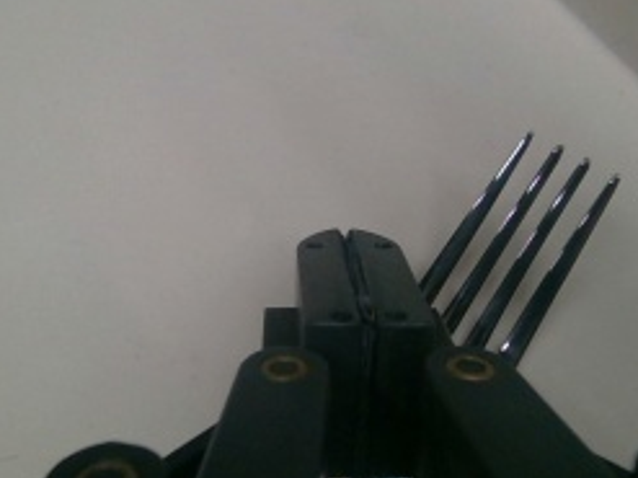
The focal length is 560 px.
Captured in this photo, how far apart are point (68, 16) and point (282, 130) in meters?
0.067

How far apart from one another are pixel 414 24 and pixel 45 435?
0.409 ft

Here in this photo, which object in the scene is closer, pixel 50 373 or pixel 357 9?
pixel 50 373

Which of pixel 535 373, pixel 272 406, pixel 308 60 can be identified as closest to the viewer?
pixel 272 406

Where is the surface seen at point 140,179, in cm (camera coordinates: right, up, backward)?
(-4.2, 1.4, -12.9)

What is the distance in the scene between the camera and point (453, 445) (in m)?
0.061

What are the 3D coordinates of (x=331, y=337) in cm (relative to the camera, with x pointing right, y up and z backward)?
(0.2, -1.3, -7.4)

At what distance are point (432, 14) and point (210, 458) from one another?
0.389ft

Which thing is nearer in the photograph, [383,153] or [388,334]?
[388,334]

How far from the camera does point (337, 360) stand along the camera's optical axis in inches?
2.94

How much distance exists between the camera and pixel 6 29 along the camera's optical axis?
0.144 meters

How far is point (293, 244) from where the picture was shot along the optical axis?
0.123m

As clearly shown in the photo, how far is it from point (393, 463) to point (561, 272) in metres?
0.062

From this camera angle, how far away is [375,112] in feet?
0.428

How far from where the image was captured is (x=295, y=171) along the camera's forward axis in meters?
0.128

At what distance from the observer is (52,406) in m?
0.116

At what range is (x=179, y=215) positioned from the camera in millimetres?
126

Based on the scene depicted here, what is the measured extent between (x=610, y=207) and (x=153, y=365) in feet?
0.335

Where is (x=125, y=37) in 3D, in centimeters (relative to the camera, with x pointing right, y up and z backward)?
(-5.0, 5.1, -14.1)

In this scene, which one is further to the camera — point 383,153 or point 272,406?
point 383,153

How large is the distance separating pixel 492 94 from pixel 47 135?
10.6 cm

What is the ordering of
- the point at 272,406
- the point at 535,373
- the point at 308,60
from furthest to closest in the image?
the point at 308,60, the point at 535,373, the point at 272,406

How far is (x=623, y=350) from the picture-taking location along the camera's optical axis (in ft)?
0.368
